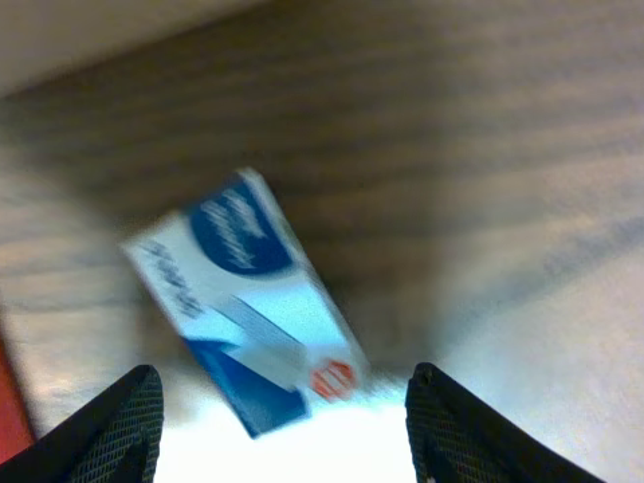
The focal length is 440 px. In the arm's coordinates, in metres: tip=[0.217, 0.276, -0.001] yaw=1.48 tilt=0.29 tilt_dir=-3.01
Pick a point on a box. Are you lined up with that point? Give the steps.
Box: at (219, 259)
Where the gripper would land: (280, 399)
Gap right in the picture ≈ -0.012 m
Gap up in the picture ≈ 0.032 m
Picture right, in the arm's axes = (cos(yaw), sin(yaw)) = (cos(1.48), sin(1.48)) = (0.091, 0.996)
Picture up, in the arm's axes = (-sin(yaw), cos(yaw)) = (-0.996, 0.091)
Move = gap right × picture right + gap up × picture up = -0.012 × (0.091, 0.996) + 0.032 × (-0.996, 0.091) = (-0.033, -0.009) m
New position = tip + move = (0.217, 0.276) + (-0.033, -0.009) = (0.184, 0.267) m
Length of the move = √((-0.033)² + (-0.009)²) = 0.034 m
Lined up (within 0.02 m)? 0.034 ≥ 0.02, so no
